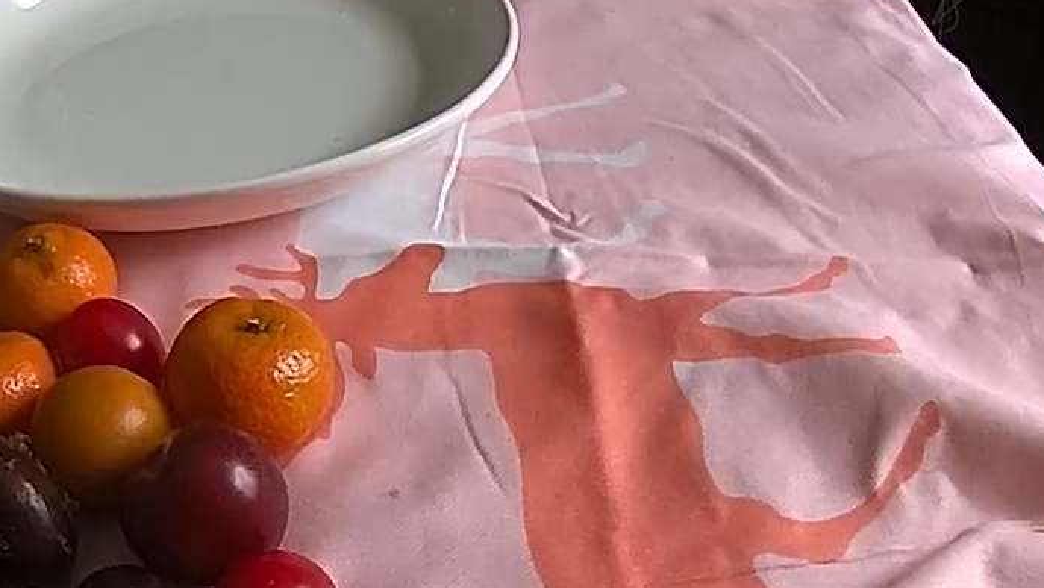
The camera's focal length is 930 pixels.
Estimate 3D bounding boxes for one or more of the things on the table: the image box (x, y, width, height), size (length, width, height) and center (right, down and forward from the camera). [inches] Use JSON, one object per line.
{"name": "dark purple plum", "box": [120, 421, 169, 164], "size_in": [1.5, 1.1, 1.1], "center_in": [-2.9, 2.0, 8.1]}

